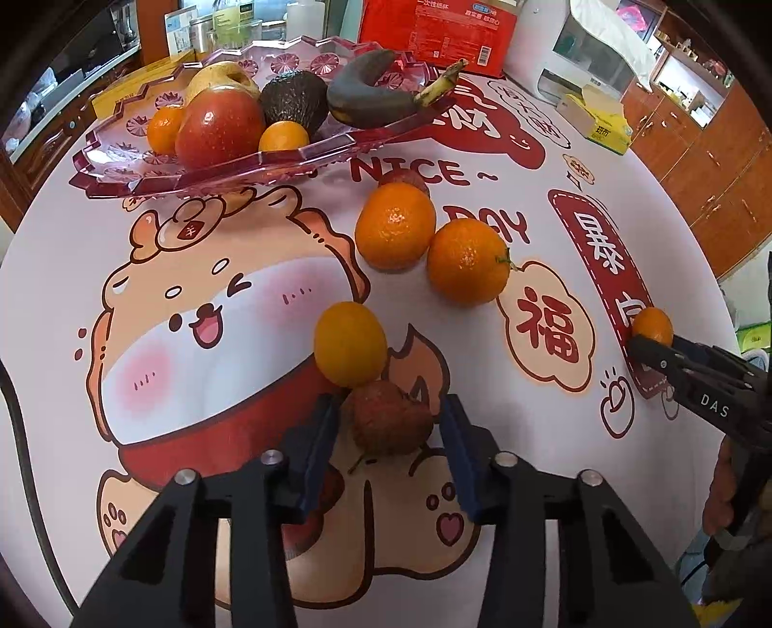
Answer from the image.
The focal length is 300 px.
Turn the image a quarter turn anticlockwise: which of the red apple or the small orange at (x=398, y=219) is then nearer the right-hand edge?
The small orange
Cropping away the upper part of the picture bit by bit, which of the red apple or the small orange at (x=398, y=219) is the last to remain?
The small orange
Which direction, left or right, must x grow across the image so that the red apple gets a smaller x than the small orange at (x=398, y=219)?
Right
